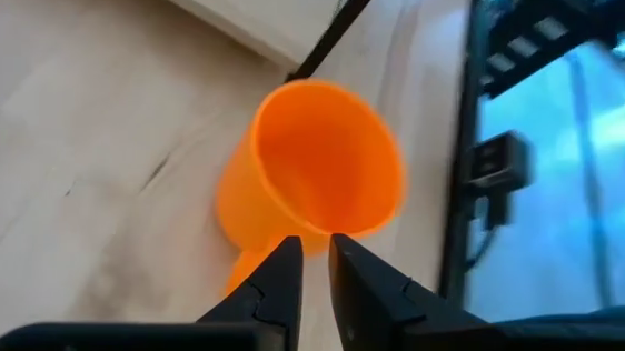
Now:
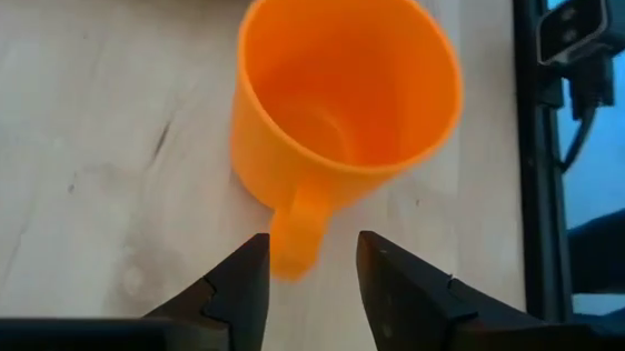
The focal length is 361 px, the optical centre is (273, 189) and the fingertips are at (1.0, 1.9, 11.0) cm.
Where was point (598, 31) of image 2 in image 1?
[506, 170]
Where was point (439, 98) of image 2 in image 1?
[386, 196]
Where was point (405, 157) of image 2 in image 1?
[352, 230]
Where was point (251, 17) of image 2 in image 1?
[271, 98]
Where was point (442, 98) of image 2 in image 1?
[388, 197]
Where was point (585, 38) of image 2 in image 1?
[497, 172]
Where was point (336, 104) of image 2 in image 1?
[309, 176]
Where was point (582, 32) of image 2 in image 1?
[496, 167]
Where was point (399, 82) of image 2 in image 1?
[361, 176]
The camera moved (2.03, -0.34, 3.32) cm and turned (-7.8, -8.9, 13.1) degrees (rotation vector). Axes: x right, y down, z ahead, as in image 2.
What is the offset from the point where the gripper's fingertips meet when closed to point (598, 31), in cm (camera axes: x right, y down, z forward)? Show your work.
Match in image 1: (506, 170)
Lens distortion: small
With the camera's turn undone = (506, 170) rotated by (7.8, 8.9, -13.1) degrees = (585, 47)
Shift in y = 47 - 31 = 16 px
Pixels from centre = 47 - 189 = -142 px
Depth = (focal length * move down - pixels from centre * move ahead) / shift = (361 * (-0.34) - (-142) * 3.32) / 16 = (-122.74 - (-471.44)) / 16 = 348.7 / 16 = 21.8 cm
Right of the camera ≈ 19.9 cm
Down from the camera ≈ -9.7 cm
Offset = (right, down, depth) - fingertips = (19.9, -9.7, 21.8) - (1.0, 1.9, 11.0) = (18.9, -11.6, 10.8) cm
Between the fingers? no
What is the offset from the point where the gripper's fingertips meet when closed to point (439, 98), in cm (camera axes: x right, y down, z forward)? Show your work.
Match in image 1: (386, 196)
Lens distortion: small, but the shift is too small to rely on once the turn is undone
Depth ≈ 14.0 cm
Right of the camera = (x - centre x) * depth / focal length = (439 - 273) * 14.0 / 361 = 6.4 cm
Down from the camera = (y - centre y) * depth / focal length = (98 - 189) * 14.0 / 361 = -3.5 cm
Offset = (right, down, depth) - fingertips = (6.4, -3.5, 14.0) - (1.0, 1.9, 11.0) = (5.4, -5.4, 3.0) cm
Between the fingers? no
